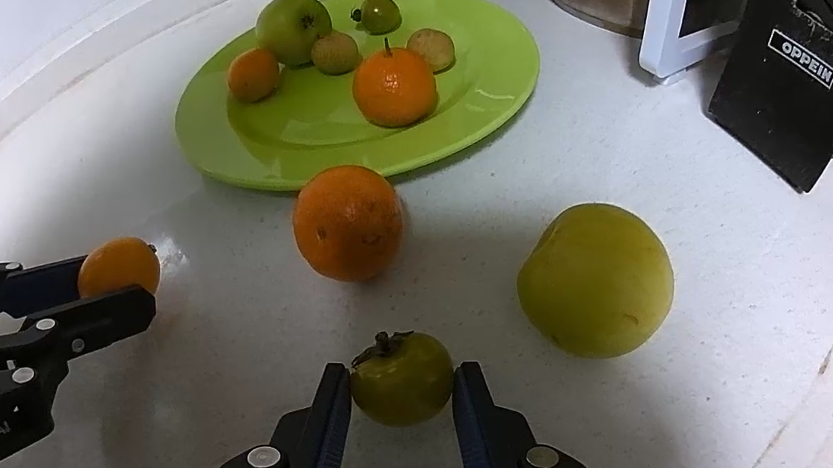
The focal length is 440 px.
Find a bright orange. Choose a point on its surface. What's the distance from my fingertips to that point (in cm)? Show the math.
Where the fingertips would meet: at (405, 377), depth: about 12.9 cm
Bright orange: at (345, 213), depth: about 14.6 cm
Forward = object depth - fingertip depth = 14.6 - 12.9 = 1.7 cm
Right of the fingertips: about -2.0 cm
Down from the fingertips: about -5.1 cm
Total distance = sqrt(forward^2 + right^2 + down^2) = sqrt(1.7^2 + (-2.0)^2 + (-5.1)^2) = 5.7 cm
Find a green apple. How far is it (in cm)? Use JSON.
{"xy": [295, 19], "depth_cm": 23.5}
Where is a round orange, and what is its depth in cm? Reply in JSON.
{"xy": [118, 264], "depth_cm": 14.1}
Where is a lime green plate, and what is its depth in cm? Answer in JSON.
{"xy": [271, 143], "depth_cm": 21.8}
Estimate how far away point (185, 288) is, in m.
0.180
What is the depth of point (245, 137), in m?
0.220
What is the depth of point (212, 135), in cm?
21.9
